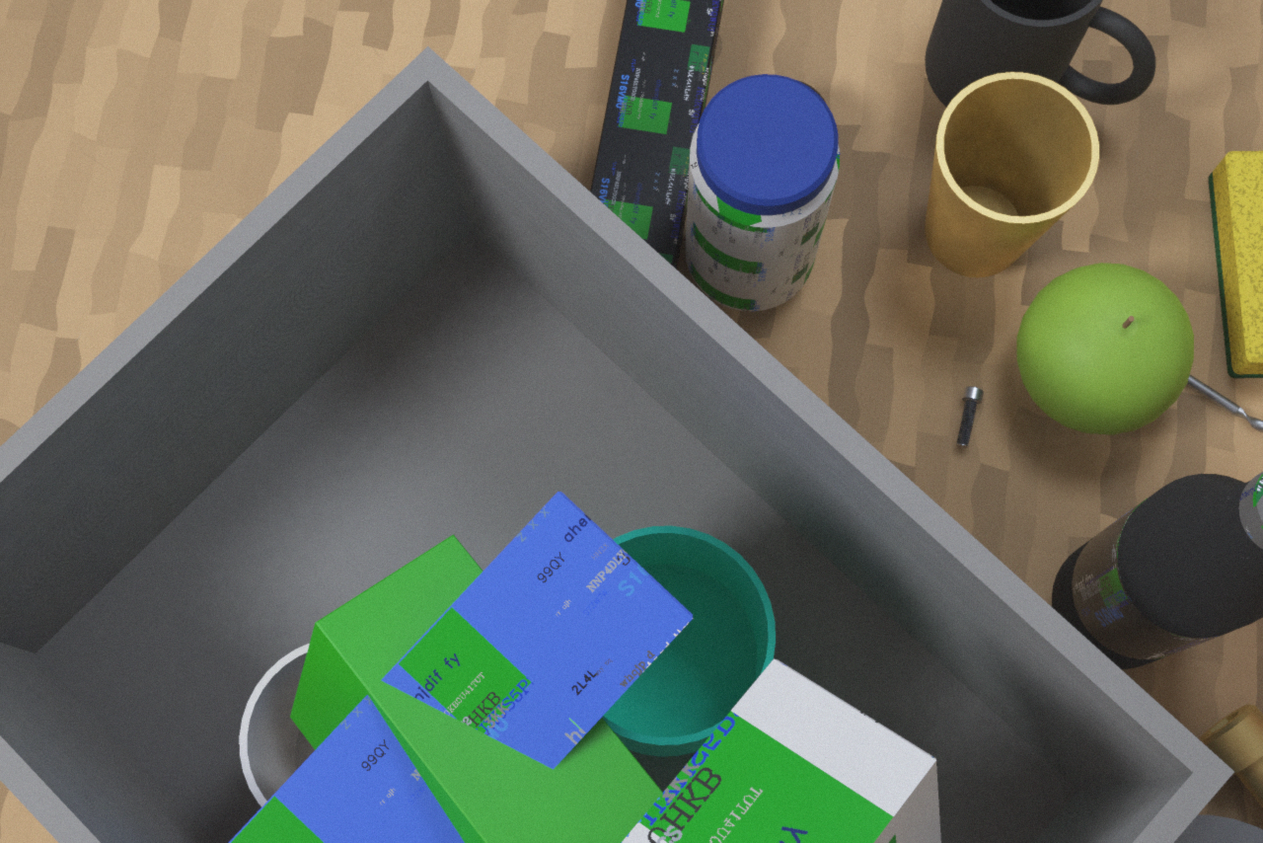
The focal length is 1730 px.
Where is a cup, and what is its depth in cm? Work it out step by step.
Pixel: (1005, 170)
Edges: (943, 116), (1052, 224)
Size in pixels = sqrt((1052 - 943)^2 + (224 - 116)^2) = 153 px
Physical size ≈ 6.7 cm
Depth = focal length * physical size / size in pixels = 1730 * 6.7 / 153 = 75.8 cm
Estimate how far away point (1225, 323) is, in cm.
81.4
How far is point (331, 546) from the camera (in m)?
0.794
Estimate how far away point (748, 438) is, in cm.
72.5
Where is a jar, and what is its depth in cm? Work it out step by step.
Pixel: (759, 191)
Edges: (688, 188), (832, 196)
Size in pixels = sqrt((832 - 688)^2 + (196 - 188)^2) = 144 px
Physical size ≈ 5.9 cm
Depth = focal length * physical size / size in pixels = 1730 * 5.9 / 144 = 70.9 cm
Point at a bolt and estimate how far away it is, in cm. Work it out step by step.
Pixel: (969, 414)
Edges: (960, 447), (975, 387)
Size in pixels = sqrt((975 - 960)^2 + (447 - 387)^2) = 62 px
Physical size ≈ 2.9 cm
Depth = focal length * physical size / size in pixels = 1730 * 2.9 / 62 = 80.9 cm
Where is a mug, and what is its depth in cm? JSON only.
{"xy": [1030, 45], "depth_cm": 76.0}
